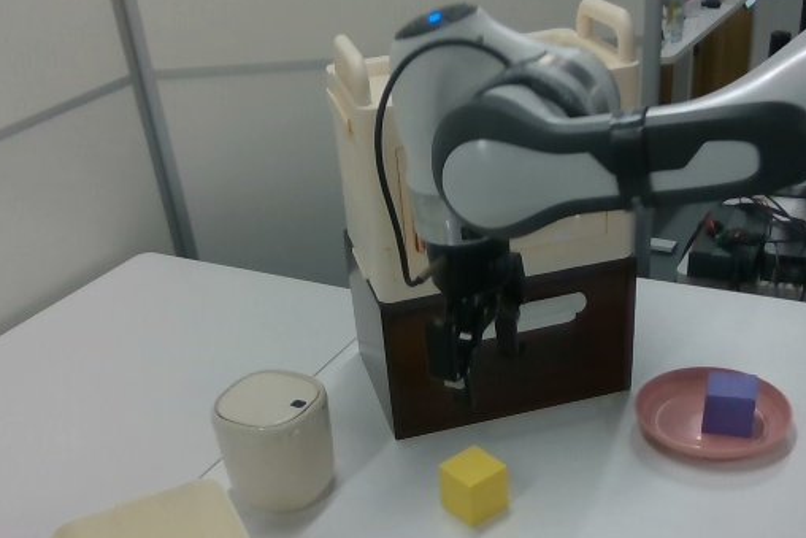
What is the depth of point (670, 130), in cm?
60.9
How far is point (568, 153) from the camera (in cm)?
63.8
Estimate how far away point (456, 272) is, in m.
0.844
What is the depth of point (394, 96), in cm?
77.2
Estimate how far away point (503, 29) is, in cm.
73.8
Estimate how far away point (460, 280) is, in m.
0.847
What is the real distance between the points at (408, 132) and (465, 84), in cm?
6.2
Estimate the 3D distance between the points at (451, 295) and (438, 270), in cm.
2.6
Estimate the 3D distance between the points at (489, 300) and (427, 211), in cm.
12.5
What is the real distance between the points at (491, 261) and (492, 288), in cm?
2.7
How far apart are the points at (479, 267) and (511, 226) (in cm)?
15.5
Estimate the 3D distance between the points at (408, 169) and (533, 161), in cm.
18.8
